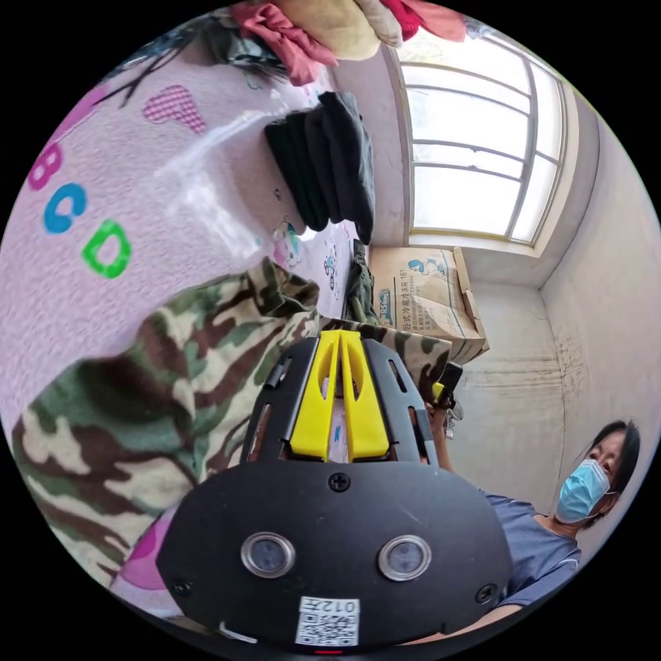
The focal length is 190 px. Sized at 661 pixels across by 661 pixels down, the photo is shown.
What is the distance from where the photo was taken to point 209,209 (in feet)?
0.563

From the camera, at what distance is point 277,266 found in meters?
0.274

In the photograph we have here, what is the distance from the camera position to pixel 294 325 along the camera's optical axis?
15.22 inches

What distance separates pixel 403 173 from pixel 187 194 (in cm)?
188.6

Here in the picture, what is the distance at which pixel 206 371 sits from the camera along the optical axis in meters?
0.172

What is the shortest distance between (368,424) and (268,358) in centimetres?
26.4

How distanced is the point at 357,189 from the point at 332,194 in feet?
0.197

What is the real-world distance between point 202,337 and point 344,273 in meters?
0.785

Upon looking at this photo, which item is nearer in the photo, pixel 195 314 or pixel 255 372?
pixel 195 314

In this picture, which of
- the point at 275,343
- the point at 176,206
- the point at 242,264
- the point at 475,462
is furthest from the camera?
the point at 475,462

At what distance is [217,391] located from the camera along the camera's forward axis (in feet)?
0.621

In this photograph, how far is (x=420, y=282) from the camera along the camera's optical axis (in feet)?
5.240

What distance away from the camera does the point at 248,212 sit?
24.0 centimetres

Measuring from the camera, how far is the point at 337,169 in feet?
0.947

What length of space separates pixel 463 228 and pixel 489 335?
4.445ft

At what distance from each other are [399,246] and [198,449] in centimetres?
237.9

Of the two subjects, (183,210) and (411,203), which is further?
(411,203)

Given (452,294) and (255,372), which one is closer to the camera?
(255,372)

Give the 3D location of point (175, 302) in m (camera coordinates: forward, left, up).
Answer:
(0.132, 0.133, 0.028)

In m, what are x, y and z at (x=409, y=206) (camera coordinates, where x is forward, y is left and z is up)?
(1.573, -0.768, 1.273)

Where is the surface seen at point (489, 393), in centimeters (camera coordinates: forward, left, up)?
(166.0, -174.7, -63.3)

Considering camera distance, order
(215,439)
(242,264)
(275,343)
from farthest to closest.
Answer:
1. (275,343)
2. (242,264)
3. (215,439)

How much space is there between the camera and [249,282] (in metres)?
0.221
